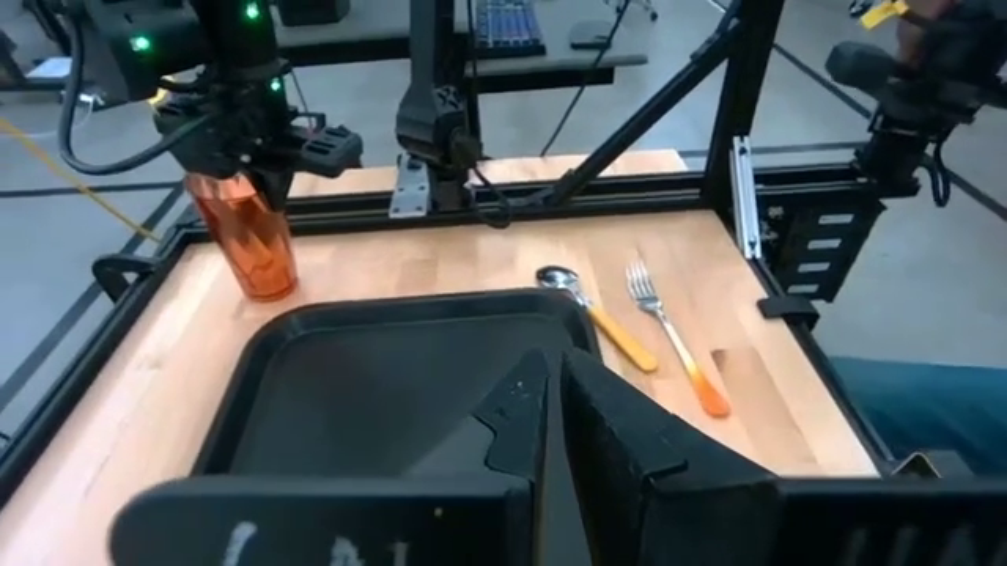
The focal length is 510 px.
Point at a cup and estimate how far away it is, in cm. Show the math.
Pixel: (254, 236)
Edges: (219, 245), (282, 212)
Size in pixels = sqrt((282 - 219)**2 + (245 - 212)**2) = 71 px
Physical size ~ 7.1 cm
Depth = focal length * physical size / size in pixels = 510 * 7.1 / 71 = 51.0 cm
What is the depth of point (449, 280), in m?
0.608
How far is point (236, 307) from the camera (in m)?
0.588
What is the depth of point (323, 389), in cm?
49.4
